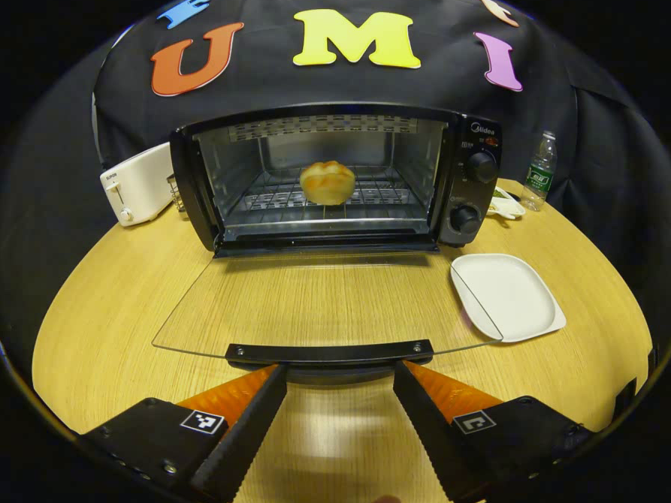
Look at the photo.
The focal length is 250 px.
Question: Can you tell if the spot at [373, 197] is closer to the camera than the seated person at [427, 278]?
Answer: I can't see the seated person here.

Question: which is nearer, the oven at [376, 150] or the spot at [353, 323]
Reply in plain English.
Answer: That would be the spot at [353, 323].

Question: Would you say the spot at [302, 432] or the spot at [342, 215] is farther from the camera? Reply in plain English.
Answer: That's the spot at [342, 215].

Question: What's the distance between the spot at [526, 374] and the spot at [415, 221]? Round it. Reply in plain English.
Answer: About 23 cm apart.

